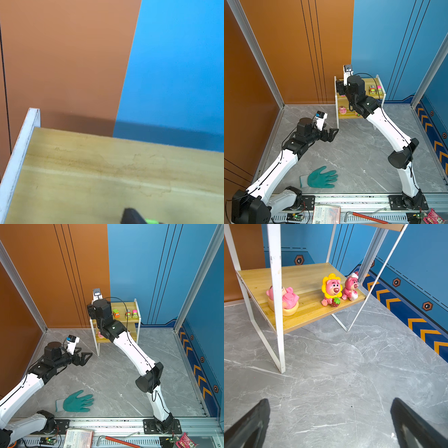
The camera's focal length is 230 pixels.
Question: From the camera's point of view, is the surface at x=20, y=10 or the surface at x=45, y=75 farther away? Answer in a sentence.
Answer: The farther one is the surface at x=45, y=75.

Question: From the camera's point of view, is the surface at x=69, y=171 or the surface at x=155, y=76 farther away? Answer in a sentence.
Answer: The farther one is the surface at x=155, y=76.

Question: From the camera's point of view, is the surface at x=73, y=65 or the surface at x=199, y=134 farther away? Answer in a sentence.
Answer: The farther one is the surface at x=199, y=134.

Question: Need depth of the surface at x=55, y=57 from the camera. Answer in a sentence.
Answer: The depth is 345 millimeters.

Question: How far apart, point to point, are the surface at x=20, y=10 and the surface at x=73, y=65? Tell me briefly.
Answer: Somewhere around 114 millimeters.

